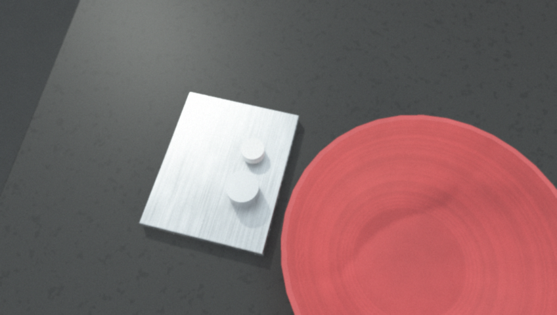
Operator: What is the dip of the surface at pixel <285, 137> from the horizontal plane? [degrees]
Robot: 0°
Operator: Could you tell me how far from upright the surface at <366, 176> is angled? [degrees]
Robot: 46°
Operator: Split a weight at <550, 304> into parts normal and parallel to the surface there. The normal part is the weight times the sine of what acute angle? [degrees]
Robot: 31°
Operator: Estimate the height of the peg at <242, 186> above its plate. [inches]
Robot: 0.5 inches
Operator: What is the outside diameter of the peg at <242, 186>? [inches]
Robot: 0.8 inches
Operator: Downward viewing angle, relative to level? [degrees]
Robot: 67°
